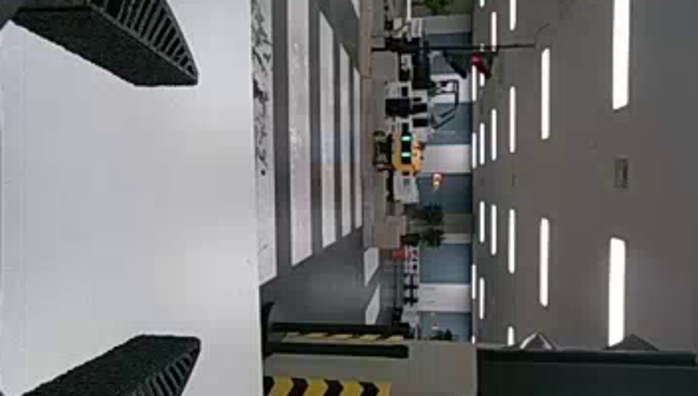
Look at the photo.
(1) What's the range from the camera to the point at 693,28 in feet?
Solution: Looks like 9.0 feet.
(2) Estimate depth: the point at 443,206. Give it in feet.
Solution: I'd say 38.5 feet.
(3) I need to know: is the point at 60,260 nearer the camera than the point at 683,331 is?
Solution: yes
(4) Tell me if the point at 461,189 is nearer to the camera than 20 feet.
Solution: no
(5) From the camera, how far is the point at 234,141 in feet?
Solution: 1.8 feet or so.
(6) depth from camera for the point at 396,175
Give it in feet.
Solution: It's about 29.6 feet away.
(7) Compute the norm of the vector from the point at 443,206 to the point at 234,141. Give it in feet.
Solution: approx 37.7 feet
